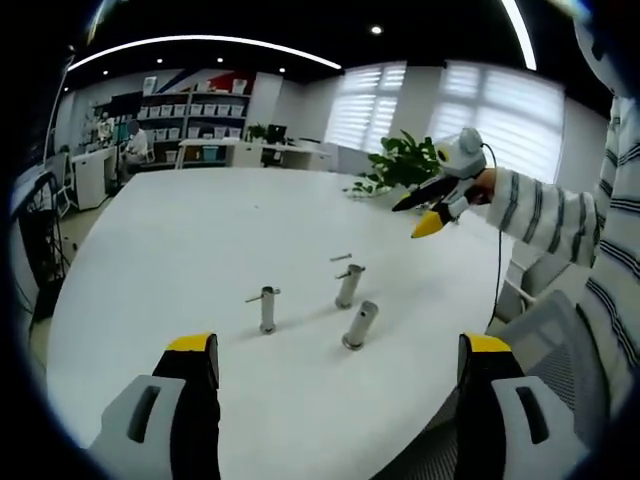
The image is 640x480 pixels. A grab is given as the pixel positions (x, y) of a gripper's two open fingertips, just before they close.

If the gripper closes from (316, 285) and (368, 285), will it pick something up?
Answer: Yes

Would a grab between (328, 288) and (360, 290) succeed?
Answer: Yes

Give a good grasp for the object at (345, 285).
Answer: [[338, 273], [357, 301]]

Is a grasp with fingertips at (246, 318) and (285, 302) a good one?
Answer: Yes

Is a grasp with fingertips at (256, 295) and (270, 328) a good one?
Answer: Yes

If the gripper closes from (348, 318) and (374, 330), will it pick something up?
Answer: Yes

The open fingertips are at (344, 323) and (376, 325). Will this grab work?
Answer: Yes

